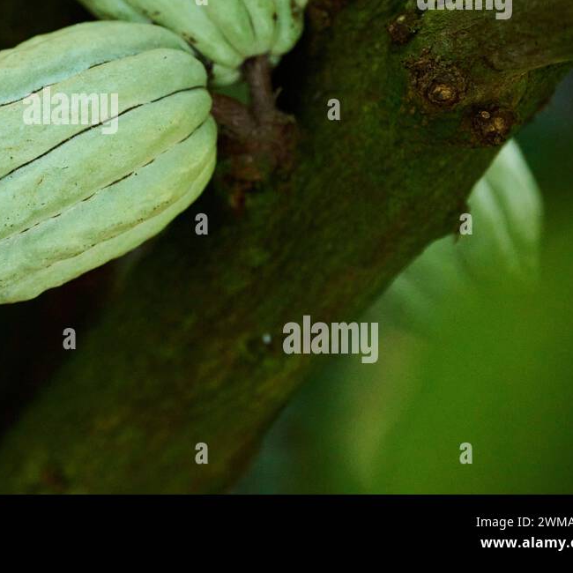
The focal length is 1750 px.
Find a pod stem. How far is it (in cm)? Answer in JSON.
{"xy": [255, 126], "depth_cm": 59.3}
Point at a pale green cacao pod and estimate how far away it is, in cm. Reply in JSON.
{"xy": [5, 180], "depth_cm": 53.9}
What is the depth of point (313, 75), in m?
0.598
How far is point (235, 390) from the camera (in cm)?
64.4
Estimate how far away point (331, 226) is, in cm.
59.7
